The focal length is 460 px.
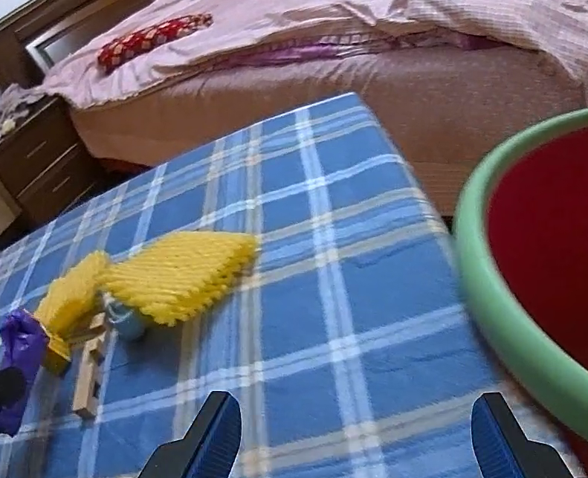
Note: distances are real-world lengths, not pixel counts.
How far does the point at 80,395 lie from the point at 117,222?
0.20m

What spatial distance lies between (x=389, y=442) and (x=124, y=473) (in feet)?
0.44

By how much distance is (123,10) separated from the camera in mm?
2051

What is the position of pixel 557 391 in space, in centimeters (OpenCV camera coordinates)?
(9.0, 5.2, 13.3)

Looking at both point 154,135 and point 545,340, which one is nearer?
point 545,340

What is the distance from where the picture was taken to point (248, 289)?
0.866 ft

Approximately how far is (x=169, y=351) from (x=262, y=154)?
0.664 feet

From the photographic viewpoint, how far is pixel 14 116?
5.329 feet

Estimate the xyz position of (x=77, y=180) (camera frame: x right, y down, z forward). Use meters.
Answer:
(-0.943, -0.267, 1.834)

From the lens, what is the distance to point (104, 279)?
0.873ft

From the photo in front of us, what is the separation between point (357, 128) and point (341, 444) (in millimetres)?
268

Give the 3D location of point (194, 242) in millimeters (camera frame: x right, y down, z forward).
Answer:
(-63, 2, 286)

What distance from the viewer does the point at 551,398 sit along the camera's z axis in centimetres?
13.6

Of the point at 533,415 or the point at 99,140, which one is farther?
the point at 99,140

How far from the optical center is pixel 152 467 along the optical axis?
0.08 metres

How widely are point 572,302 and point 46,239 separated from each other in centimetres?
51.0

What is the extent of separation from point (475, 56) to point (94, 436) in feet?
2.41

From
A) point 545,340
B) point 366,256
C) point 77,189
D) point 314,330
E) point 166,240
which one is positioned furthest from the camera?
point 77,189

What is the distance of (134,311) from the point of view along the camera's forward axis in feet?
0.81

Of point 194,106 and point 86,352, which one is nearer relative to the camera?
point 86,352

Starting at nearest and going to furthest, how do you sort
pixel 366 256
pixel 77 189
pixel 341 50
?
1. pixel 366 256
2. pixel 341 50
3. pixel 77 189

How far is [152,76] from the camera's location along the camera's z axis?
1.30 meters

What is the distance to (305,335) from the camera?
0.732ft
